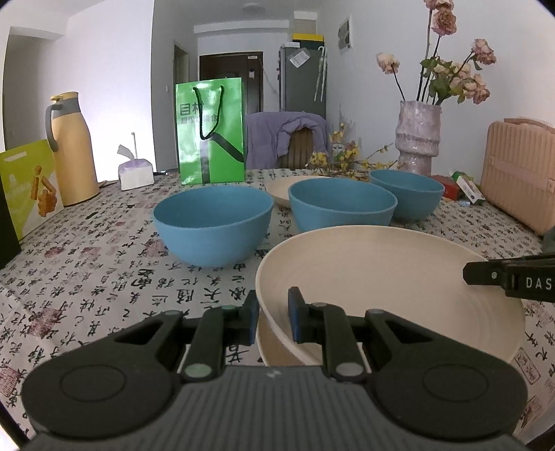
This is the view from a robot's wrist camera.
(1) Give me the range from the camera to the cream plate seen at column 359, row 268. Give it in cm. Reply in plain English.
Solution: The estimated depth of the cream plate seen at column 359, row 268 from the camera is 23.2 cm.
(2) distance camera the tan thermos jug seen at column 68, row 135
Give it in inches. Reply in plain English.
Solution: Along the camera's viewing axis, the tan thermos jug seen at column 68, row 135 is 19.9 in out.
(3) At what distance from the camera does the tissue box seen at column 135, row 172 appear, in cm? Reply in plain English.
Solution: The camera sees the tissue box seen at column 135, row 172 at a depth of 66.4 cm.
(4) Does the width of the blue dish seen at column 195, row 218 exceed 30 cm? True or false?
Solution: false
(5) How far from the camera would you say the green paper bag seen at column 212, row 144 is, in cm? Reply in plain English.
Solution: The z-distance from the camera to the green paper bag seen at column 212, row 144 is 65.0 cm.
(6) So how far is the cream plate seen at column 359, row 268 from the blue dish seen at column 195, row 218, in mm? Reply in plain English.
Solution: The distance separating the cream plate seen at column 359, row 268 and the blue dish seen at column 195, row 218 is roughly 250 mm.
